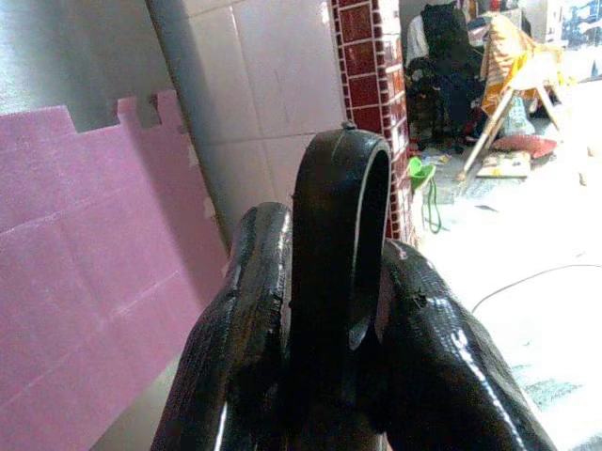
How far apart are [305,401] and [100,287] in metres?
0.531

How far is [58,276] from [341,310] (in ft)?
1.679

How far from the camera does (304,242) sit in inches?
2.53

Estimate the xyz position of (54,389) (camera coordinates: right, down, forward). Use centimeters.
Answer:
(-29.9, 19.5, 45.7)

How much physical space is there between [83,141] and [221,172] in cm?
35.6

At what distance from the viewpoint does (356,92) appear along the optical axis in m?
0.639

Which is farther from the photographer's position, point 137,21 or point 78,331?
point 137,21

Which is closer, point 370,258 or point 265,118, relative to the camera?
point 370,258

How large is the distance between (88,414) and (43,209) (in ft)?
0.882

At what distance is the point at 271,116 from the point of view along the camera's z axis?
2.437ft

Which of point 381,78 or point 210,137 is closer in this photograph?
point 381,78

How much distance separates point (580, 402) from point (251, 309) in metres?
1.096

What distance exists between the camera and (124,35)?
0.594 meters

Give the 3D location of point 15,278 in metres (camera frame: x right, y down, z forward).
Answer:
(-0.323, 0.059, 0.428)

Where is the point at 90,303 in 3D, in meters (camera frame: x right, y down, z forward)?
(-0.281, 0.103, 0.503)

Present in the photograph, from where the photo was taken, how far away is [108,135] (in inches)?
21.60

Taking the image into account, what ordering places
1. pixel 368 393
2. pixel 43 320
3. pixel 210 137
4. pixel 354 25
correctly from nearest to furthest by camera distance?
pixel 368 393 < pixel 43 320 < pixel 354 25 < pixel 210 137

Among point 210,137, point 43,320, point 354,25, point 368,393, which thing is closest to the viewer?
point 368,393

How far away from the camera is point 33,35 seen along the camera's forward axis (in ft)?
1.546

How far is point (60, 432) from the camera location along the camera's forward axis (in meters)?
0.461

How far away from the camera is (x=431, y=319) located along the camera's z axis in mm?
62

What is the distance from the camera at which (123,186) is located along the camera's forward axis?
56.5cm

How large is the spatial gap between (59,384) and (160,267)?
20.7 cm
